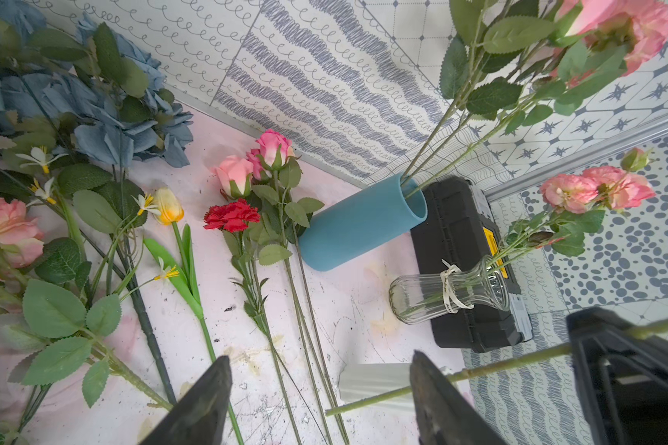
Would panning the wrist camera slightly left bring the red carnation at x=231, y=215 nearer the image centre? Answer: Yes
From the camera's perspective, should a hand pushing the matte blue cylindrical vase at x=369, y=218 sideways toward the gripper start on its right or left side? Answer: Right
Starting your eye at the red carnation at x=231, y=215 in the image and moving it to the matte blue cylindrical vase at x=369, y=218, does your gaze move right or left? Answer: Right
